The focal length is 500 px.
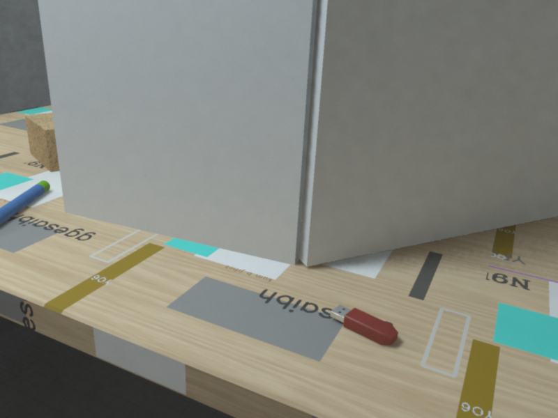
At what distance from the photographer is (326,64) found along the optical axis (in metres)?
0.363

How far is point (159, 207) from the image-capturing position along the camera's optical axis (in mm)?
465

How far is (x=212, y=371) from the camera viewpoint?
1.006ft

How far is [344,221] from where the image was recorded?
1.398 feet

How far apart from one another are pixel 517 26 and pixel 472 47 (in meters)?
0.050

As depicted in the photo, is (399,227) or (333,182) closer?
(333,182)

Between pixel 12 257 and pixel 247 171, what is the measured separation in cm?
21.2

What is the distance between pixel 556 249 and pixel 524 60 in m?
0.184

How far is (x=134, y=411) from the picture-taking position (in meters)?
1.306

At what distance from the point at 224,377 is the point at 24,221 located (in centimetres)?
29.8

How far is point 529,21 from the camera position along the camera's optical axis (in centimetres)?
43.4

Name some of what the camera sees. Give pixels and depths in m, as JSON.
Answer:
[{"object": "plug", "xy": [365, 324], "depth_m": 0.341}]

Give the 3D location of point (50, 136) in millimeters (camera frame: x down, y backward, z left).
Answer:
(-89, -607, 277)

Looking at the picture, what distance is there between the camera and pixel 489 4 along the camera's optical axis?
40.9 centimetres

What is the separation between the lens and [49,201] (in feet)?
1.761

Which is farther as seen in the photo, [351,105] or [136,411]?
[136,411]

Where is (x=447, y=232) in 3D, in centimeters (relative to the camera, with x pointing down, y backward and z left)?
(2.3, -48.9, -16.5)

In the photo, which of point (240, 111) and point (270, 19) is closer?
point (270, 19)
